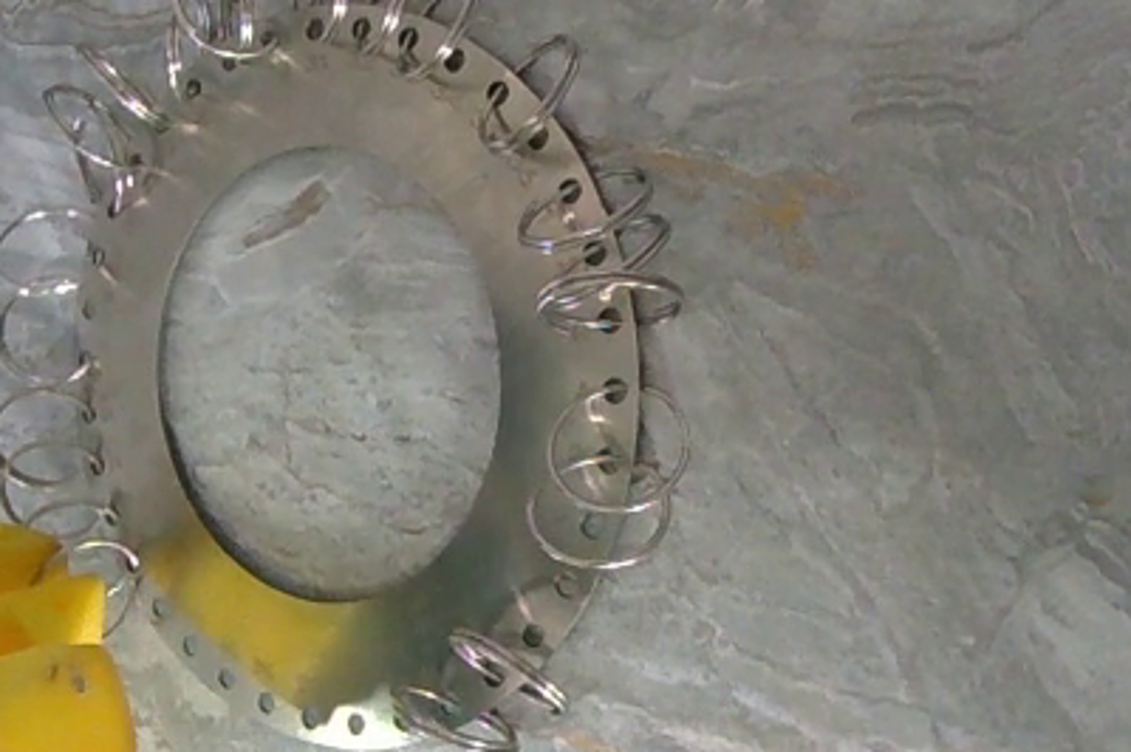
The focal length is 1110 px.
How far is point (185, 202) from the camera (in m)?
0.23
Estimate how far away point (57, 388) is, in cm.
24.7
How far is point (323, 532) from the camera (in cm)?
21.1
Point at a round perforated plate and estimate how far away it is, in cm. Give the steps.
Pixel: (312, 668)
Opposite edges: (289, 14), (432, 692)
Apparent size = √((432 - 289)² + (692 - 14)²) = 693 px
Physical size ≈ 13.1 cm
Depth = focal length × physical size / apparent size = 1110 × 13.1 / 693 = 21.0 cm
